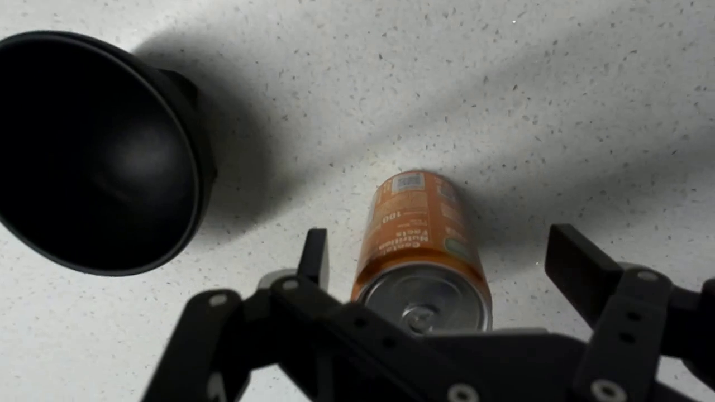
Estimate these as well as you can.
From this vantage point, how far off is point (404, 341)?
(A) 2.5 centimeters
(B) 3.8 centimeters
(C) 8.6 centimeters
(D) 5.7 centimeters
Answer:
(C)
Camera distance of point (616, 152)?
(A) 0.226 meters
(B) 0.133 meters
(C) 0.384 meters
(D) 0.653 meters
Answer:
(A)
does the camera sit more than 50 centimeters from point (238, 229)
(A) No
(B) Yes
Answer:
(A)
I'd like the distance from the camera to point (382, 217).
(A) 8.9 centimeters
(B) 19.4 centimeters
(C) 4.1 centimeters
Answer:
(B)
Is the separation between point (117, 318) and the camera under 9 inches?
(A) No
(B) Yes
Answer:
(A)
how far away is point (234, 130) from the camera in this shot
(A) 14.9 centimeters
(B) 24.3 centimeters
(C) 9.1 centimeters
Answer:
(B)
